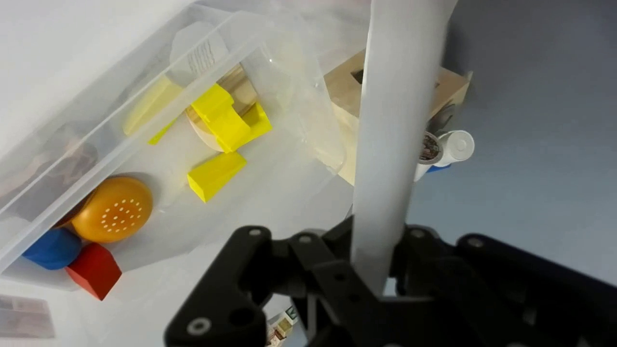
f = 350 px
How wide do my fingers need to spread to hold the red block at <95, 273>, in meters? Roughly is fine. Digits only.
0.04
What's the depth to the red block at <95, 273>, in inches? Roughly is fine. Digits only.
13
